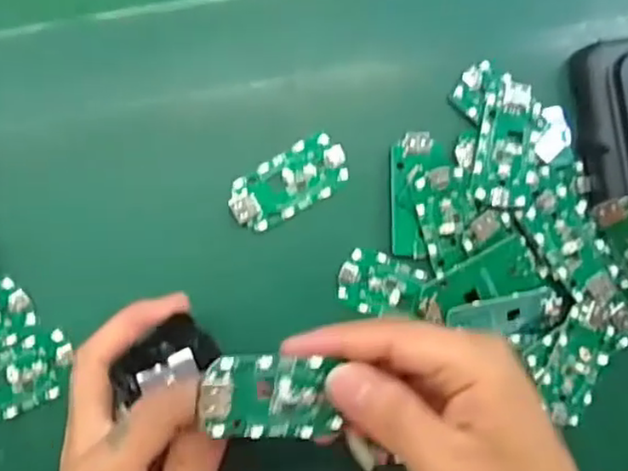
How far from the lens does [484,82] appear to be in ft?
1.160

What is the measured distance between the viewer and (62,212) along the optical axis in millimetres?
345

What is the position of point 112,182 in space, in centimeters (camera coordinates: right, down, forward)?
(-11.0, -2.9, 35.5)

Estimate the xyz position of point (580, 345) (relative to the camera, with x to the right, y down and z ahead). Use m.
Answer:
(0.139, 0.058, 0.340)

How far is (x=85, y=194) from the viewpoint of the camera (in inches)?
13.78

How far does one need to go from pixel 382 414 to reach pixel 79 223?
0.194 meters

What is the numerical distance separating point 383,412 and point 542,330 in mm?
133

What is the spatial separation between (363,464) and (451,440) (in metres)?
0.043

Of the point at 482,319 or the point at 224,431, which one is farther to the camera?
the point at 482,319

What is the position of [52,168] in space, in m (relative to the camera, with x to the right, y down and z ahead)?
(-0.138, -0.035, 0.345)

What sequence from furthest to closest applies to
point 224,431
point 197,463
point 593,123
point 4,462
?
point 593,123 → point 4,462 → point 197,463 → point 224,431

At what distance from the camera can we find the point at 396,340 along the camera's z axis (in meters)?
0.252

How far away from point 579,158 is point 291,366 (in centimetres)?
21.1

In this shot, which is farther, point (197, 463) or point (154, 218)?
point (154, 218)

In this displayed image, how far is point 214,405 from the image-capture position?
0.239 metres

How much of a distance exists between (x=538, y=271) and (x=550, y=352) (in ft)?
0.143

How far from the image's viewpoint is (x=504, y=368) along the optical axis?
9.98 inches

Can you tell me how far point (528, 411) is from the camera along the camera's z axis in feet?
0.837

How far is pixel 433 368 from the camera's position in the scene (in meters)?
0.252

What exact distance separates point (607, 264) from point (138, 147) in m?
0.264

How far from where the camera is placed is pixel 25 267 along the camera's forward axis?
1.089 ft

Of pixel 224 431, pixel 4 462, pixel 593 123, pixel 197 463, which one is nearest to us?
pixel 224 431

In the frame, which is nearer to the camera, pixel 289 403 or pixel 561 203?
pixel 289 403
